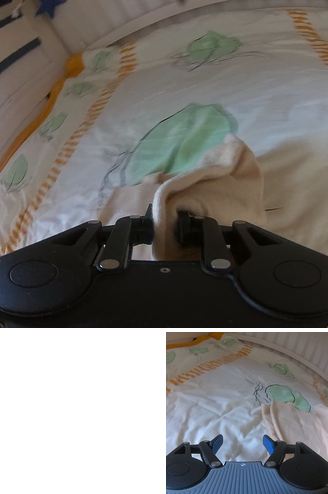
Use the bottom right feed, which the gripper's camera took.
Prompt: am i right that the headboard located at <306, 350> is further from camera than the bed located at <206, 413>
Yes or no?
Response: Yes

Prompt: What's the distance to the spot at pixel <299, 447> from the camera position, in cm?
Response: 8.0 cm

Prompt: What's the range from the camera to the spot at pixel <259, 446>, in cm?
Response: 16.9 cm

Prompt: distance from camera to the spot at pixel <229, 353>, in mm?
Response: 621 mm

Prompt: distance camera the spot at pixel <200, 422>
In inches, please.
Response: 6.5 in

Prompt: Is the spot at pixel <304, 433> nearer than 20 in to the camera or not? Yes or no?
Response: Yes

